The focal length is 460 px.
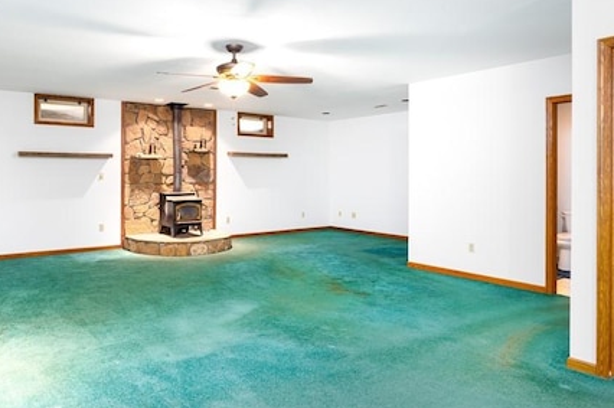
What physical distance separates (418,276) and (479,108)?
2.10m

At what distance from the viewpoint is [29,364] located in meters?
2.92

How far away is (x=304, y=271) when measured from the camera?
5884 millimetres

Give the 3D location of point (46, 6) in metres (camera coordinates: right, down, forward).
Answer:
(-1.87, -1.42, 3.10)

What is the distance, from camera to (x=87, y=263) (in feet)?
20.2

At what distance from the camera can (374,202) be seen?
9377mm

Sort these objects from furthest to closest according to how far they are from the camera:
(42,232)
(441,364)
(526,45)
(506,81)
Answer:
(42,232) → (506,81) → (526,45) → (441,364)

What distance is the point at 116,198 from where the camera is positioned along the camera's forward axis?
24.2 ft

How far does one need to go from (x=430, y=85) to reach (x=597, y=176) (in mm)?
3268

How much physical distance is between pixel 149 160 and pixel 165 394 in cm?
571

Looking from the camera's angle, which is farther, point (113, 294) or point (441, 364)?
point (113, 294)

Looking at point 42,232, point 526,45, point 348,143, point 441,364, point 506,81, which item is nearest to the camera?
point 441,364

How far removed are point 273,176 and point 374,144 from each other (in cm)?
212

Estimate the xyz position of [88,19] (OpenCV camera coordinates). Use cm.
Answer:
(-170, -143, 338)

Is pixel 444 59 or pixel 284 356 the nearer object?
pixel 284 356

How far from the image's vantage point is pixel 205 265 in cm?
612

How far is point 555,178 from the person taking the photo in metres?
5.04

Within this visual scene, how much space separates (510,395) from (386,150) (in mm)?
6696

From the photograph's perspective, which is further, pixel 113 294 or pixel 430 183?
pixel 430 183

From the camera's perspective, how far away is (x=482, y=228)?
5.58 meters

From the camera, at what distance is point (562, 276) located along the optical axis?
606 cm

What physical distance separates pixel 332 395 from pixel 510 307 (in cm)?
253

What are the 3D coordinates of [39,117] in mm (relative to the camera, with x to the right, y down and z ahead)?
(-4011, -1296, 6544)
